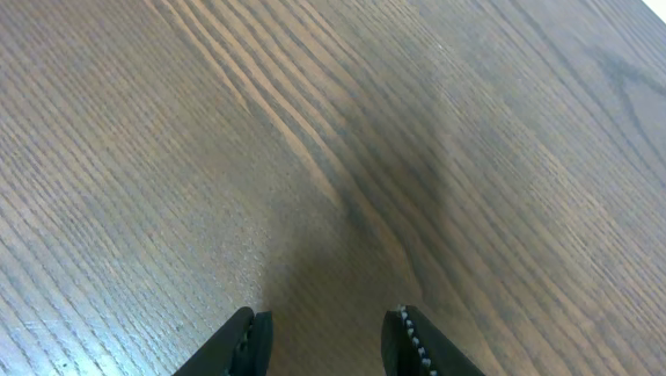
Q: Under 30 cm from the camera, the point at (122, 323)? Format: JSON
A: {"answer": true}
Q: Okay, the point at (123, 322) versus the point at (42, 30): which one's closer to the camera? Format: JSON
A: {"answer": "point at (123, 322)"}
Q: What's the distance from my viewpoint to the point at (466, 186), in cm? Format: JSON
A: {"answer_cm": 23.0}
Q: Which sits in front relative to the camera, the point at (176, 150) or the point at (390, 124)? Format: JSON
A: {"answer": "point at (176, 150)"}
